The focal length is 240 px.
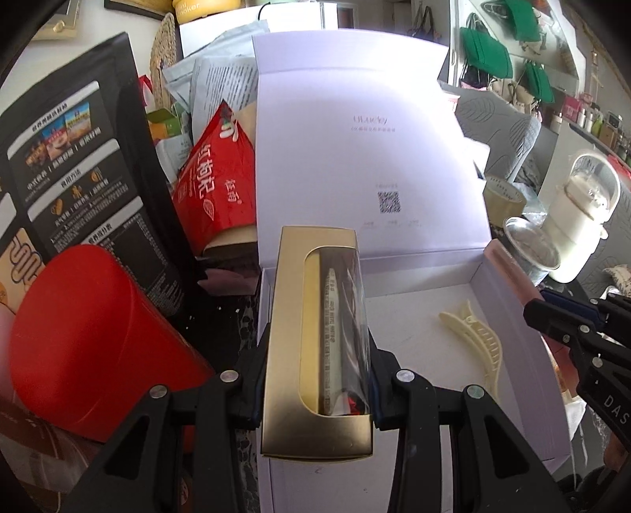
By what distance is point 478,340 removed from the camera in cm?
17.3

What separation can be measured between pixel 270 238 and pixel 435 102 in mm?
244

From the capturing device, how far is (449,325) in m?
0.198

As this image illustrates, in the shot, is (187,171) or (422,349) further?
(187,171)

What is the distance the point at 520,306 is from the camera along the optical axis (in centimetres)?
15.4

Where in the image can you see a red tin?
[91,347]

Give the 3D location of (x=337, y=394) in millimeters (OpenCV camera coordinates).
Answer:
(8, 42, 71)

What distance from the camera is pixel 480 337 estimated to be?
174 mm

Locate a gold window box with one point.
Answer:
[315,339]

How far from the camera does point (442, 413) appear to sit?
0.202 feet

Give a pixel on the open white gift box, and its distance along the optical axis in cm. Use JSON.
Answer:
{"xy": [417, 276], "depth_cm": 21.5}

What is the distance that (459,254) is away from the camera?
0.200 metres

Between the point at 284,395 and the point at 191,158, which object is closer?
the point at 284,395

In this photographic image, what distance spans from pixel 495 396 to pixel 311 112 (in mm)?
306

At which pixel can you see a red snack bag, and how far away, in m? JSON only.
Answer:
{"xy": [217, 185], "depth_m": 0.198}

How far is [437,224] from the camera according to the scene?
7.72 inches

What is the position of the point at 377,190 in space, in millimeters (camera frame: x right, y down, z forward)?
(55, -66, 196)

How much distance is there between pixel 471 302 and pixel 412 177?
0.472ft

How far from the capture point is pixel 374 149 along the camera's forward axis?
199mm

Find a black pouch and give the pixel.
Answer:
(75, 166)

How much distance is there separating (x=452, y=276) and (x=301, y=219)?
0.163 m

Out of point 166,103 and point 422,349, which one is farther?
point 166,103
